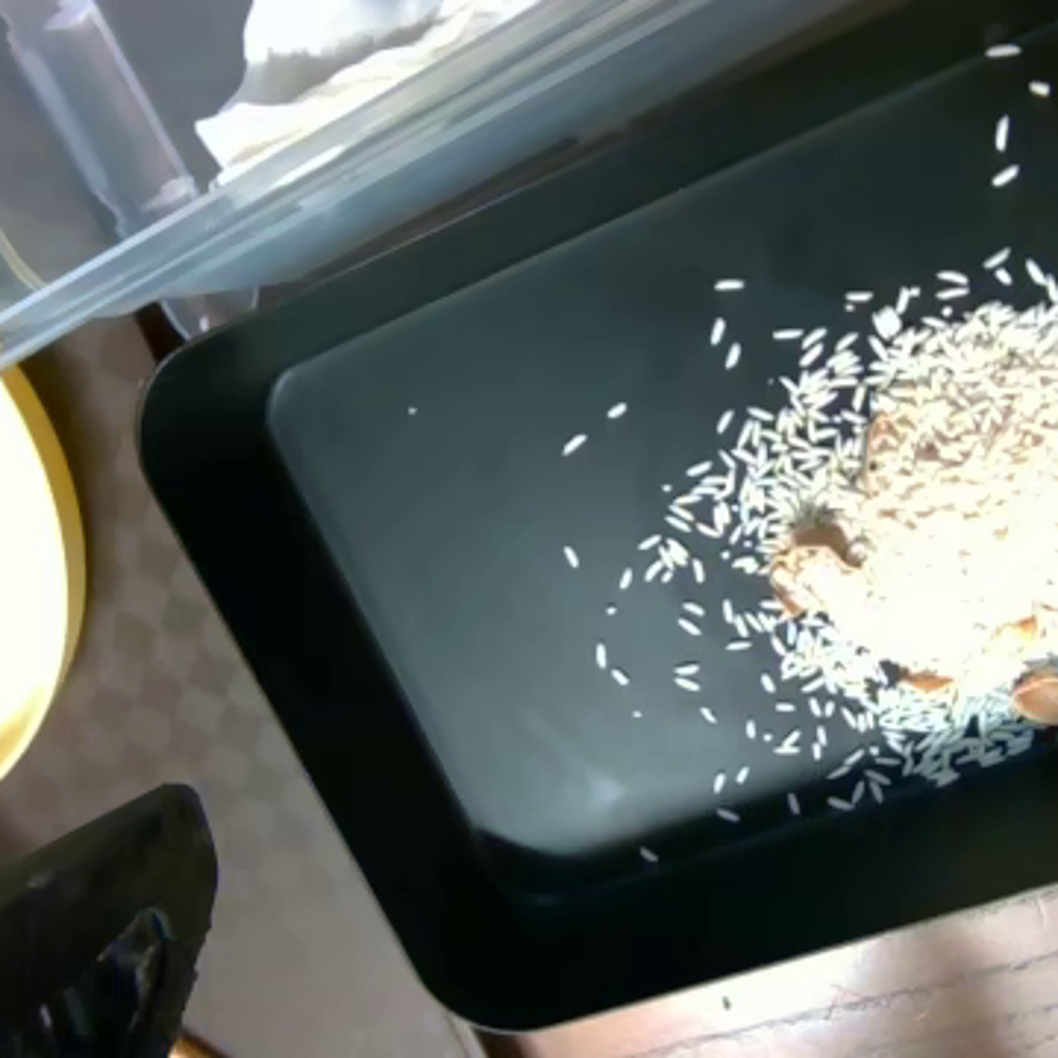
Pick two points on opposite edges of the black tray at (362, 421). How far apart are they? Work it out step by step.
True span ≈ 19.8 cm
Opposite edges: (743, 86), (981, 901)
Apparent span = sqrt((981 - 743)^2 + (901 - 86)^2) = 849 px
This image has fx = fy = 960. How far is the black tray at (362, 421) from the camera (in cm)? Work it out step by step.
Distance = focal length * true span / apparent span = 960 * 19.8 / 849 = 22.4 cm
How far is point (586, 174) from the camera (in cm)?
21.9
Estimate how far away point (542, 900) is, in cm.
27.8
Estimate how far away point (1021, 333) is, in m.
0.22
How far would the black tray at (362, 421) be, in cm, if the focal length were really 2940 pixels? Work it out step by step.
Distance = focal length * true span / apparent span = 2940 * 19.8 / 849 = 68.6 cm
